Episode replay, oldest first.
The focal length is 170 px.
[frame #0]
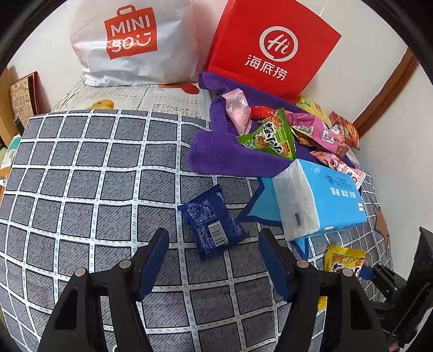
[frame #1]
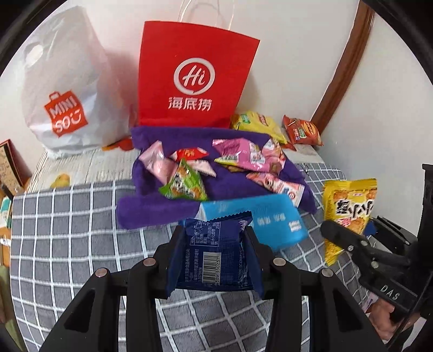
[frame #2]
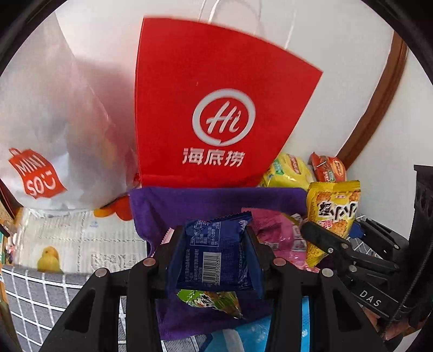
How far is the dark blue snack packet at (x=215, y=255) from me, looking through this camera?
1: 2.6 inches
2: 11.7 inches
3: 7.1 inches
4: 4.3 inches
4

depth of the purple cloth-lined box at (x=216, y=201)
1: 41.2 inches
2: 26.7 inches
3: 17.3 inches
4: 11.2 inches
4

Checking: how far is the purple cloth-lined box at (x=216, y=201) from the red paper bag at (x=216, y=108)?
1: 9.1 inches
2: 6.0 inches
2

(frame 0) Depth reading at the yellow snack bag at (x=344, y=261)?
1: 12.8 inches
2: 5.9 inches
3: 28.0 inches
2

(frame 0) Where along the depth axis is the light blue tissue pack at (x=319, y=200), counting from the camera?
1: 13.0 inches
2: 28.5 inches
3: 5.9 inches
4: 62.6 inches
3

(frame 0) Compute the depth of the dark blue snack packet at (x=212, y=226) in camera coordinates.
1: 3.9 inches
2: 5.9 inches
2

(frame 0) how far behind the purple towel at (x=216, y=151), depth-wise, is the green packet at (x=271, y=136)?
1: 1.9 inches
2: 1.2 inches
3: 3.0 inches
2

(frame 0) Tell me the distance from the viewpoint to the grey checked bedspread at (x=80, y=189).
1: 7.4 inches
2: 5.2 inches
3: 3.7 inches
2

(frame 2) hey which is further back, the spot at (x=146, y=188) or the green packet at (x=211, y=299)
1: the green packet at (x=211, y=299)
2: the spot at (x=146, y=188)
2

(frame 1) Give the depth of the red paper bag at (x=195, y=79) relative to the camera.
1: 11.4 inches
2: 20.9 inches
1

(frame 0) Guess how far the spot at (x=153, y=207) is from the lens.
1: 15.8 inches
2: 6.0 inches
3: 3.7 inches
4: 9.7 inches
2

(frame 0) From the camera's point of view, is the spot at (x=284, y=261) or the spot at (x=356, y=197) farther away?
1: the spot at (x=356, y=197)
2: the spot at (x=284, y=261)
1

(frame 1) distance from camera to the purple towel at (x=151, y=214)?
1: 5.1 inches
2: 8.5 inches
2

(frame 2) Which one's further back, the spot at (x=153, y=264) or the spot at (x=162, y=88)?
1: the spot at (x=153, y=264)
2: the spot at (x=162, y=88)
2

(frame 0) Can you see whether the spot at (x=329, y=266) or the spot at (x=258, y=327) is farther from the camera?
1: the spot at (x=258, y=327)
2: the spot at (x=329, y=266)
2

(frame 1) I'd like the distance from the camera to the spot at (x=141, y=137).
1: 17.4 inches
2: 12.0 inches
2

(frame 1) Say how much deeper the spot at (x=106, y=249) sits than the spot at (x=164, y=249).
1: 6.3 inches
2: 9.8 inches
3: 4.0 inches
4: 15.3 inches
3

